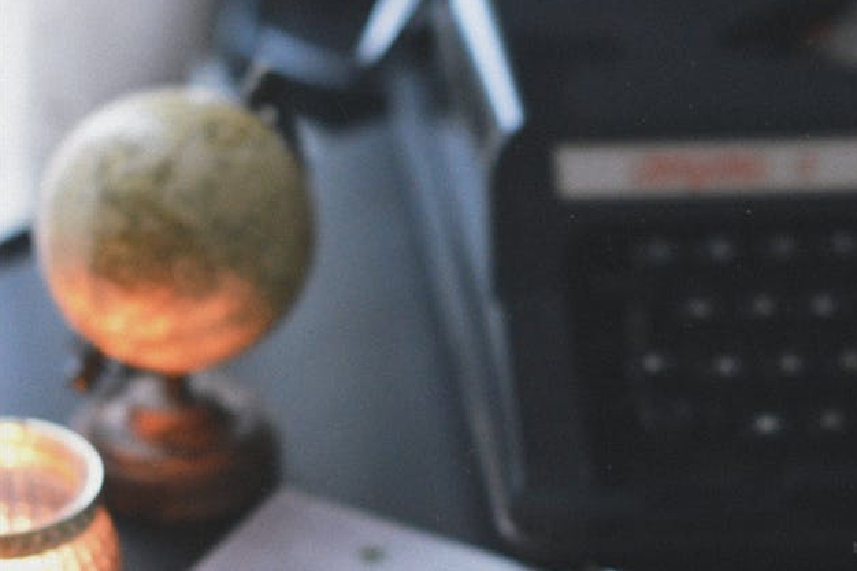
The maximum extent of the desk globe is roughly 4.7 in.
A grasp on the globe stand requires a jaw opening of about 2.3 in.
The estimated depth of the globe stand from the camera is 33.0 in.
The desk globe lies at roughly 31.2 in from the camera.
